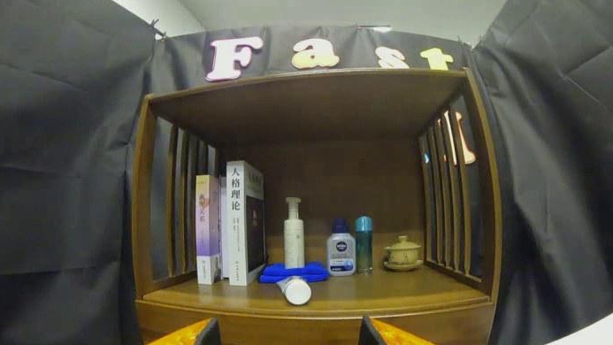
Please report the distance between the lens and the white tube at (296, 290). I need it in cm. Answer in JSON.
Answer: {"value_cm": 36.2}
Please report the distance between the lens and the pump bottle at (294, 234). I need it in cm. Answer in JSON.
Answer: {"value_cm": 59.9}
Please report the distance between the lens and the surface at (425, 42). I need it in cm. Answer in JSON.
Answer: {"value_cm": 147.4}
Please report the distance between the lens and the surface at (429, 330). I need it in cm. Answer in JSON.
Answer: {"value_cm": 30.6}
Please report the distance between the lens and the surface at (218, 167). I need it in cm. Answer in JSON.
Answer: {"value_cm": 75.8}
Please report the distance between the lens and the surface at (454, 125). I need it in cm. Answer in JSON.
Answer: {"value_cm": 49.5}
